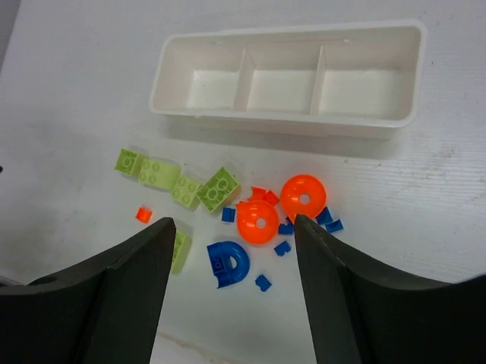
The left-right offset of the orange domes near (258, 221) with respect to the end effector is 2.1 cm right.
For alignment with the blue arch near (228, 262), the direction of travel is left.
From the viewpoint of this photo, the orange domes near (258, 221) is 32.1 cm away.
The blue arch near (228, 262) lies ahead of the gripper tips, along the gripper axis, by 6.6 cm.
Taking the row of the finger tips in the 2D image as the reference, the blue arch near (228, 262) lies below it.
